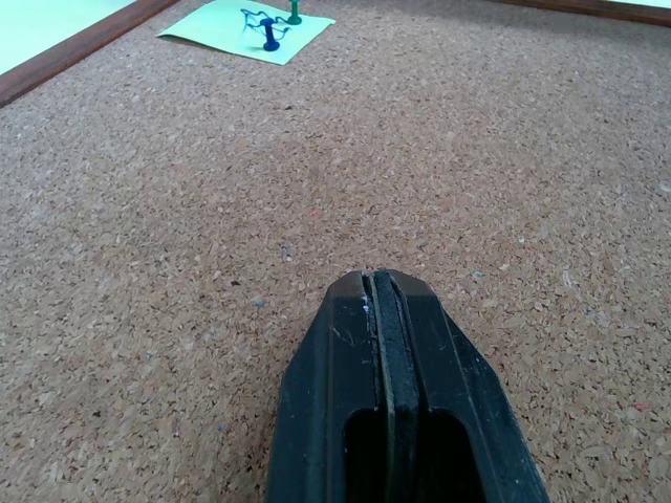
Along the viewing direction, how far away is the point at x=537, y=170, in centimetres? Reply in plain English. The estimated depth of the point at x=537, y=170 from the camera is 14.3 cm.
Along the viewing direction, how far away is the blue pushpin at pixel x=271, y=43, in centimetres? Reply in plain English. The estimated depth of the blue pushpin at pixel x=271, y=43 from the camera is 19.9 cm.
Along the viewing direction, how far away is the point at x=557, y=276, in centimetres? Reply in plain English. The estimated depth of the point at x=557, y=276 from the camera is 11.4 cm.
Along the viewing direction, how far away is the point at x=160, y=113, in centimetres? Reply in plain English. The estimated depth of the point at x=160, y=113 from the camera is 16.5 cm.
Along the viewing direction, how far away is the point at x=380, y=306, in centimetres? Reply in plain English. The estimated depth of the point at x=380, y=306 from the camera is 8.1 cm.
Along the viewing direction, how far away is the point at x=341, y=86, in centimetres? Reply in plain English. The estimated depth of the point at x=341, y=86 from the camera is 17.8 cm.
